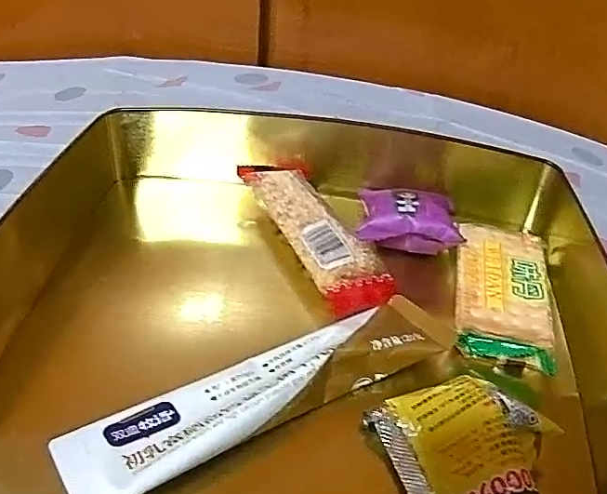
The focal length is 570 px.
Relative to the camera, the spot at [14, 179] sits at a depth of 0.37 meters.
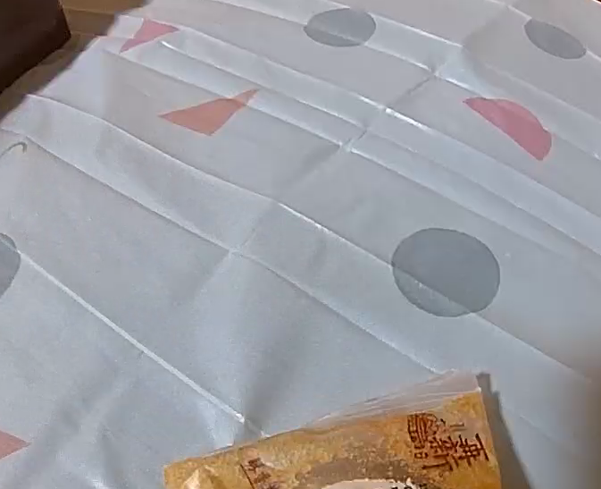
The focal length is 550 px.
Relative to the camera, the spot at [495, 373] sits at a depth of 0.13 meters.
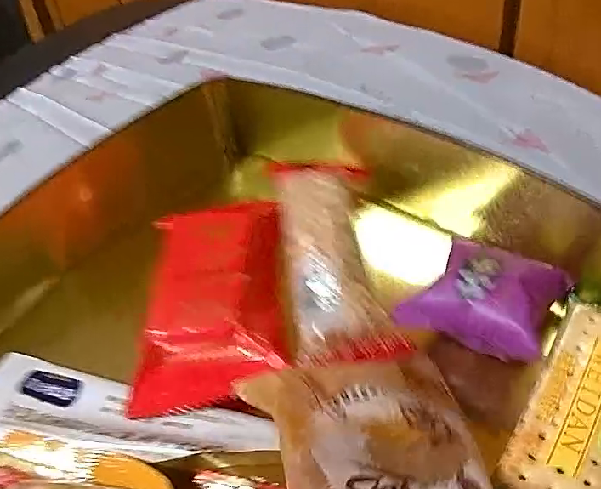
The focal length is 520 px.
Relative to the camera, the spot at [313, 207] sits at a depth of 0.20 meters.
